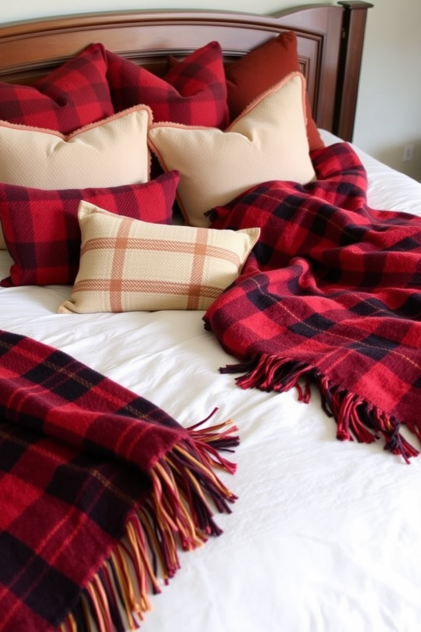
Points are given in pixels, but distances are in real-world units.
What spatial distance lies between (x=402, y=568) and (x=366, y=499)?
0.32 feet

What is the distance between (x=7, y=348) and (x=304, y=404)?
0.53 m

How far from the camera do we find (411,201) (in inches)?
67.6

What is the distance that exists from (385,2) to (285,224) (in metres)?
1.48

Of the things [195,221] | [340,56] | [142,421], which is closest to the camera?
[142,421]

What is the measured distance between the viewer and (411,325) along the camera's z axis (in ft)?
3.53

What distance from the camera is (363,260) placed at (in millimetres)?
1310

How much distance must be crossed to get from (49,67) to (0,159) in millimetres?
485

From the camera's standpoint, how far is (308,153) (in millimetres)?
1793

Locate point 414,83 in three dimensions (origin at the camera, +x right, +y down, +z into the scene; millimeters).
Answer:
(895, -1021, 2621)

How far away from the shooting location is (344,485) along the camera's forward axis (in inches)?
32.9

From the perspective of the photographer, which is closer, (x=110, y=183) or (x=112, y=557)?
(x=112, y=557)

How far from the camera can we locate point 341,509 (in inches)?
31.4

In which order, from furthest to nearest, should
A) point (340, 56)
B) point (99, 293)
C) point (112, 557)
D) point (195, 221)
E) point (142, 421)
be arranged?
1. point (340, 56)
2. point (195, 221)
3. point (99, 293)
4. point (142, 421)
5. point (112, 557)

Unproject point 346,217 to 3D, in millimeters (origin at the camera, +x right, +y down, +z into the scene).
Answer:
(323, -235, 1423)

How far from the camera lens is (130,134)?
4.99ft

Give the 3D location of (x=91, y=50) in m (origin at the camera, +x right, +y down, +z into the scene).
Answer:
(-0.34, -0.75, 1.70)

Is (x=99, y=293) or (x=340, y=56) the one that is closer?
(x=99, y=293)

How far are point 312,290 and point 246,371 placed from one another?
31 centimetres

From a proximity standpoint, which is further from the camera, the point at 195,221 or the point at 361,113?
the point at 361,113

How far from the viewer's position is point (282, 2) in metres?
2.12

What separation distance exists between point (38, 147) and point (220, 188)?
0.47 metres

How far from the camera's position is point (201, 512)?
0.78 metres
